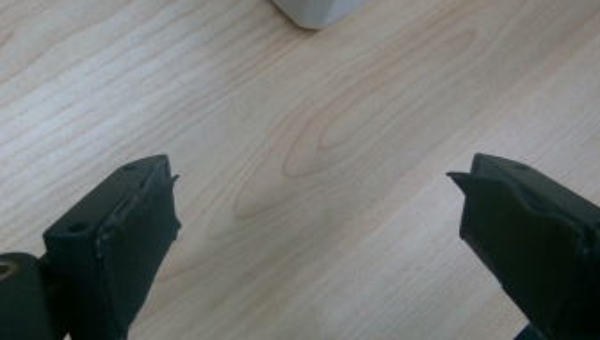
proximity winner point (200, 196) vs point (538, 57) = point (200, 196)
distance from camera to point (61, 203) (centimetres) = 17.0
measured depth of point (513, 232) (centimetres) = 8.4
